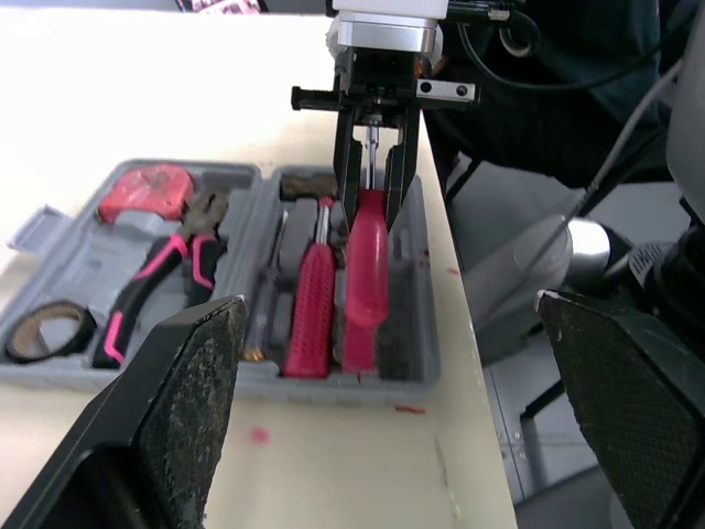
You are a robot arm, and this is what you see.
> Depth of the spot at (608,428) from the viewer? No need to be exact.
Around 8 cm
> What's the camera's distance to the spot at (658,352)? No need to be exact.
Around 7 cm
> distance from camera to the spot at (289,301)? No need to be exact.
Around 26 cm
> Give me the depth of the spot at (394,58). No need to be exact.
Around 20 cm
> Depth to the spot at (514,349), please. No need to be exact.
Around 48 cm
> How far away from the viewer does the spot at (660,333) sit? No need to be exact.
Around 7 cm
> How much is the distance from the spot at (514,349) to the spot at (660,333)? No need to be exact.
Around 43 cm
